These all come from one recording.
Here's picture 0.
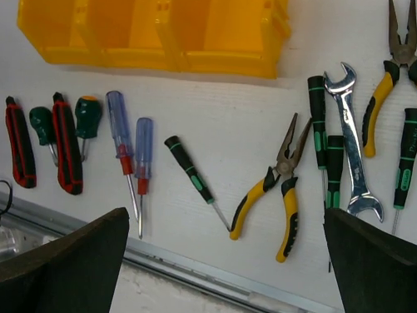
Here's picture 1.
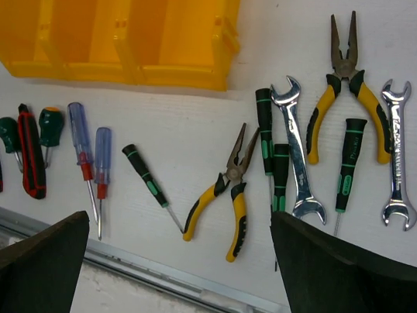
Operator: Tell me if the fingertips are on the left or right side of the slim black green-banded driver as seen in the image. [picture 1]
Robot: left
